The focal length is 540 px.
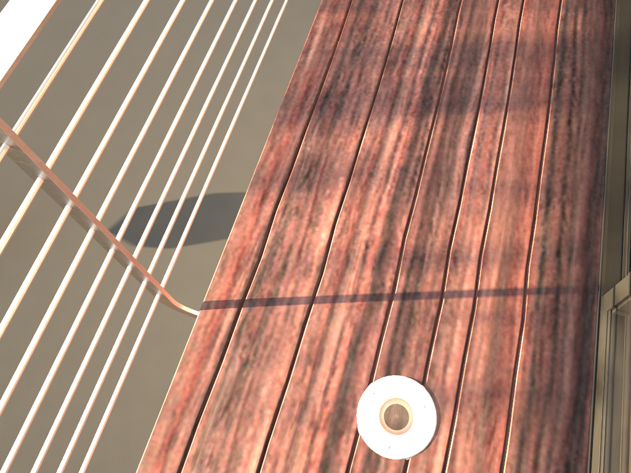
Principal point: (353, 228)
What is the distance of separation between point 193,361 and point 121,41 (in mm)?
708

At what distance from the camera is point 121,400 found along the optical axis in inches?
378

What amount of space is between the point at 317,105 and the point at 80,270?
10.5m

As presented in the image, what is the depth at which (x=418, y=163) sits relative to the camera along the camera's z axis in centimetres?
148

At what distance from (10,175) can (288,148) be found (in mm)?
12251

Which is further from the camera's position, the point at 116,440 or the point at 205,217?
the point at 205,217

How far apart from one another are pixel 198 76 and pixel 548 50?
1061 millimetres

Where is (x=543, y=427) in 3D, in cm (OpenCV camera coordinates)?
(41, 43, 117)

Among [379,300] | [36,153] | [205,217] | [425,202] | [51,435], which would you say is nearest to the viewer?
[51,435]

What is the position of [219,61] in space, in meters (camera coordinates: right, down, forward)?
(-3.08, -3.82, 12.48)

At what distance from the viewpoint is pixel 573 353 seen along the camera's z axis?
124 centimetres

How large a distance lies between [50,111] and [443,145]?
12880 millimetres

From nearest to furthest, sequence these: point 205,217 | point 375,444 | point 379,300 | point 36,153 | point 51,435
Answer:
point 51,435
point 375,444
point 379,300
point 205,217
point 36,153

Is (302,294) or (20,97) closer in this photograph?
(302,294)

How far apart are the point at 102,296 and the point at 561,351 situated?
34.7 feet

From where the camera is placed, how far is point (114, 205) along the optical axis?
11121mm

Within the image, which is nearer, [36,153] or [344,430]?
[344,430]

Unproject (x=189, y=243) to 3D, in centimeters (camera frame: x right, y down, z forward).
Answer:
(-324, 30, 1074)

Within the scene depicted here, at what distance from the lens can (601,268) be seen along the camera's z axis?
4.35 feet

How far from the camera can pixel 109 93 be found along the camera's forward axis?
12226mm

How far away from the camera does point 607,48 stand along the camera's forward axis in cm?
165

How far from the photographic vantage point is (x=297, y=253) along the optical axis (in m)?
1.37

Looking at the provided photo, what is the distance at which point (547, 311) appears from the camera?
129 cm
